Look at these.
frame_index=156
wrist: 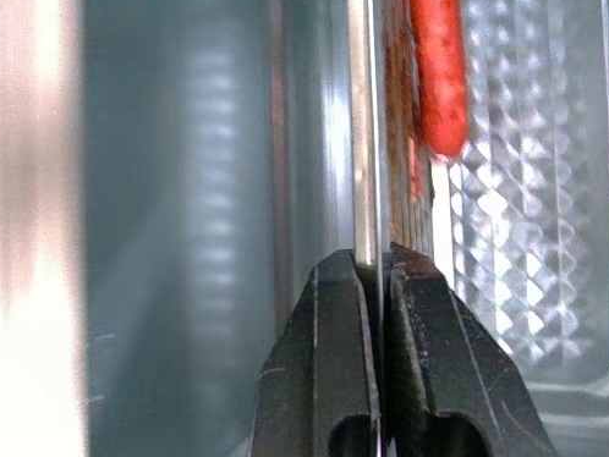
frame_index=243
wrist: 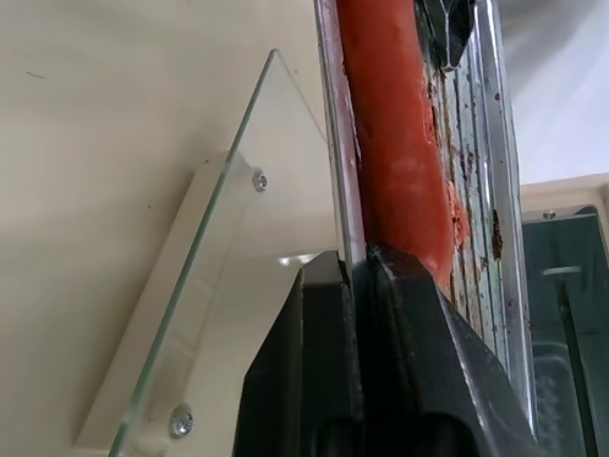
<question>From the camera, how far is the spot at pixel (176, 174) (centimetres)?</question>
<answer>21.5 centimeters</answer>
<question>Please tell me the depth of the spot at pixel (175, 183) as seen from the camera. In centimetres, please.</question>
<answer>21.3 centimeters</answer>
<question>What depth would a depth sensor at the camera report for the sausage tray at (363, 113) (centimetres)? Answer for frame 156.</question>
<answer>8.0 centimeters</answer>
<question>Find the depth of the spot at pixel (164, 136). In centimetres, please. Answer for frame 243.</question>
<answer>21.2 centimeters</answer>
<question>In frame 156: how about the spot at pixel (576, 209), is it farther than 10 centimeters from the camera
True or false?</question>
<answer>True</answer>
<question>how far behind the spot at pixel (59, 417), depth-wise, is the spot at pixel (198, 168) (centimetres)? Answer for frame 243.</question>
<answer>7.7 centimeters</answer>
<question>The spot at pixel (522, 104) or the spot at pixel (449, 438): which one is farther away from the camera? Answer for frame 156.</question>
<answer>The spot at pixel (522, 104)</answer>
